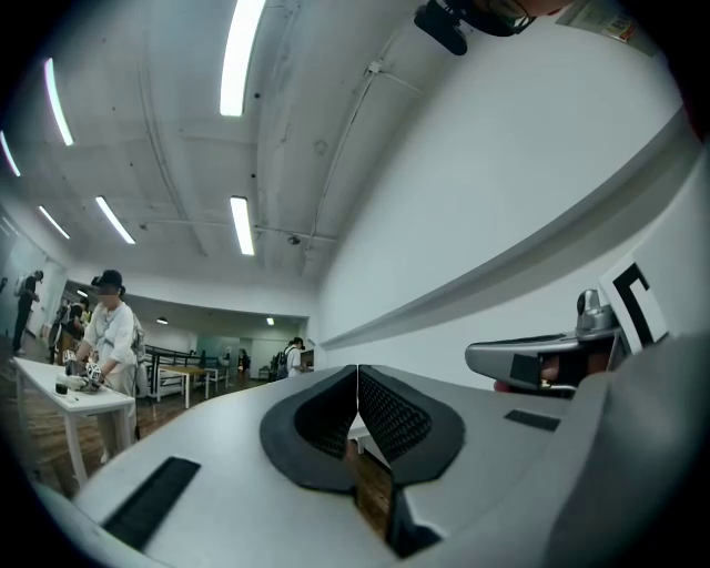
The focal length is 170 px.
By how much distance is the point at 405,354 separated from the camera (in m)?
1.20

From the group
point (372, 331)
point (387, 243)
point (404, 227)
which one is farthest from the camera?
point (372, 331)

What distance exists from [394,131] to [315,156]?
37.75 inches

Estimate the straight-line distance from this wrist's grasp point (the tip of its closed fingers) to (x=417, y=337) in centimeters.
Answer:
114.3

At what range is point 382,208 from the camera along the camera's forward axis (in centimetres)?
152.1

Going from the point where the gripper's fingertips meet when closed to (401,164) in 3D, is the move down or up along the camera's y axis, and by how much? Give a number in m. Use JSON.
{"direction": "up", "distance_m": 1.095}

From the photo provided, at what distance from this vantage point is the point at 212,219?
7.764 ft

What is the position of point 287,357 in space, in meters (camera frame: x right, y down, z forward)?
(-1.185, 1.296, 2.596)

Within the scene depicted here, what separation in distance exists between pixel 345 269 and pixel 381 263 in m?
0.92

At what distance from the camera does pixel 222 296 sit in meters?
3.05

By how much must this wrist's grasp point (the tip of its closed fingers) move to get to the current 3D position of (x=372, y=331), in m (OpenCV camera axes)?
(0.148, 0.465, 1.607)

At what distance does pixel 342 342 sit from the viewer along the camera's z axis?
250.4 centimetres

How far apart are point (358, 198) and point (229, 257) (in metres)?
3.35

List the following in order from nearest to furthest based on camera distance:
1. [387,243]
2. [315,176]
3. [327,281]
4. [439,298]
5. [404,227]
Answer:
[439,298] → [404,227] → [387,243] → [315,176] → [327,281]

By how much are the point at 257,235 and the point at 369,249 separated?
7.456ft

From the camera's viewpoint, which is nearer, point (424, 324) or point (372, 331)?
point (424, 324)

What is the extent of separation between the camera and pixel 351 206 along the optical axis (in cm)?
232.5

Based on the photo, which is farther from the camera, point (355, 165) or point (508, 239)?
point (355, 165)

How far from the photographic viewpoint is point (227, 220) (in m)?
2.47

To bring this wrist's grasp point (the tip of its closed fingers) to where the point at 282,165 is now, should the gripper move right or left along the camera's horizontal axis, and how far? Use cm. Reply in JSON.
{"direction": "left", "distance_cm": 95.6}

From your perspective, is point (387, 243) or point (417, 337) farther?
point (387, 243)

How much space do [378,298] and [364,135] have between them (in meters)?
1.71

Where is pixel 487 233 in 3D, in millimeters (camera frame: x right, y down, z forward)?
(561, -210, 601)

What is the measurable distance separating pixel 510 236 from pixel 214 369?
20.199 feet

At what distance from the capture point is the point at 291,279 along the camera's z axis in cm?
386.5

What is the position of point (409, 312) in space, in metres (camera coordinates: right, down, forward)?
(0.399, 0.230, 1.228)

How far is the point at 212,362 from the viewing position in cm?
389.1
